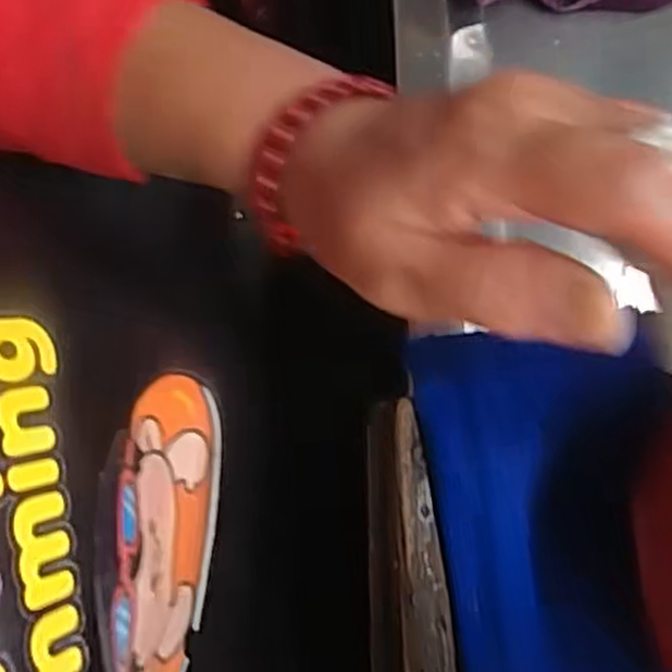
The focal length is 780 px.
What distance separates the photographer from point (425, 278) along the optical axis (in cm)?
19.0

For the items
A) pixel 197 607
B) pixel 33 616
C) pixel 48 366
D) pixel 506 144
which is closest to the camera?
pixel 506 144

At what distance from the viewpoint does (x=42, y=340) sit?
223 millimetres

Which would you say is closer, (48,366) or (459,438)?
(48,366)

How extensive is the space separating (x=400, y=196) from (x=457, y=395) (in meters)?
0.10

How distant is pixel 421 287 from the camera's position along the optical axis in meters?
0.19

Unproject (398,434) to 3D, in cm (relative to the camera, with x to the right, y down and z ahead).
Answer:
(2.2, 3.3, 27.9)

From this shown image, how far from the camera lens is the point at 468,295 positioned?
185mm

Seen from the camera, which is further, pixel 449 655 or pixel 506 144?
pixel 449 655

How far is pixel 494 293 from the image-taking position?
181 millimetres

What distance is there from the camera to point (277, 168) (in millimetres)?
231

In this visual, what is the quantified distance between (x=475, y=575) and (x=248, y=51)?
189mm

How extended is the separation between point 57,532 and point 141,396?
0.233 feet

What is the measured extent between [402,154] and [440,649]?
164mm

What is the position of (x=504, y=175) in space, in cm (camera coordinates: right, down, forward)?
(3.8, -3.7, 17.2)

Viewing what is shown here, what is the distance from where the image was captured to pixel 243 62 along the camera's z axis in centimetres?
25.5

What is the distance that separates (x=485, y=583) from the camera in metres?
0.26

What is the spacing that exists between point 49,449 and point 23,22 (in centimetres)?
14.0

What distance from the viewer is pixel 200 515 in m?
0.32

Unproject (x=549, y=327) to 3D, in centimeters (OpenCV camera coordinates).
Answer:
(4.9, -0.2, 17.9)

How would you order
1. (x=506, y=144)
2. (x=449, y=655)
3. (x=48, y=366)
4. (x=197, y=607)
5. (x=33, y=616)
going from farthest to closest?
(x=197, y=607) > (x=449, y=655) > (x=48, y=366) > (x=33, y=616) > (x=506, y=144)

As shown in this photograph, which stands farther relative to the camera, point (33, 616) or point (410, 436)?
point (410, 436)

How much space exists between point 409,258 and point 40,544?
116mm
